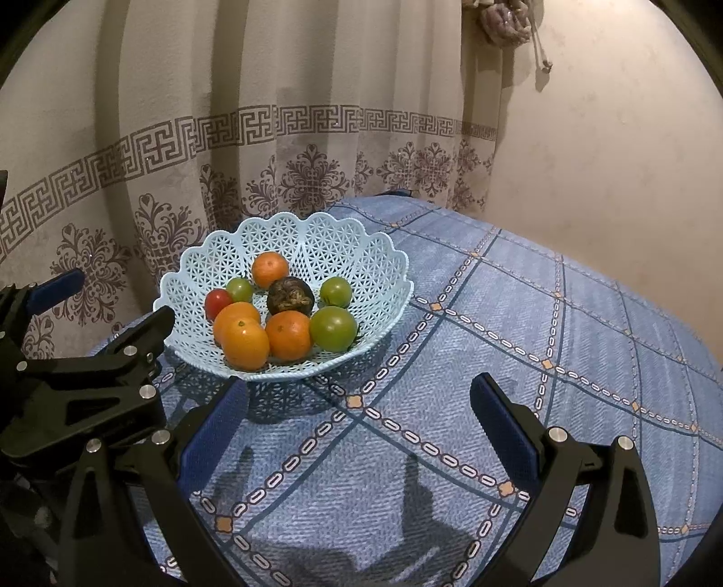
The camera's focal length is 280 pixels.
Q: Depth reading at the surface at (287, 344)?
[A] 0.415 meters
[B] 0.191 meters
A: [B]
Q: the camera and the surface at (406, 285) more than 0.47 meters apart?
[A] No
[B] Yes
A: [A]
Q: Say the depth of the surface at (555, 147).
[A] 1.040 meters
[B] 0.693 meters
[C] 0.461 meters
[D] 1.561 meters
A: [B]
Q: I want to know how far the surface at (569, 193) is from the camera.
[A] 0.479 meters
[B] 0.735 meters
A: [B]
Q: Give the depth of the surface at (388, 170) relative to the camera.
[A] 0.361 meters
[B] 0.569 meters
A: [B]
